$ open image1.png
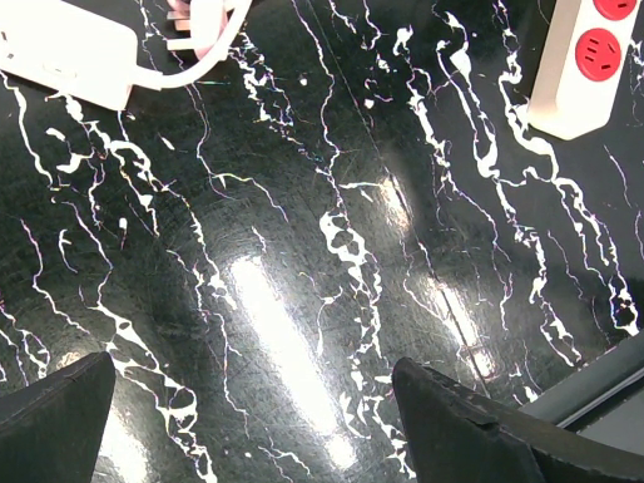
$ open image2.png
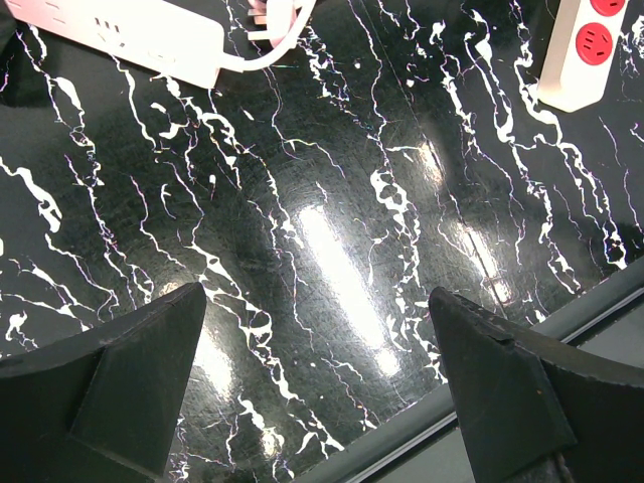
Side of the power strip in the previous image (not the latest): right.
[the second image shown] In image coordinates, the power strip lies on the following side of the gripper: right.
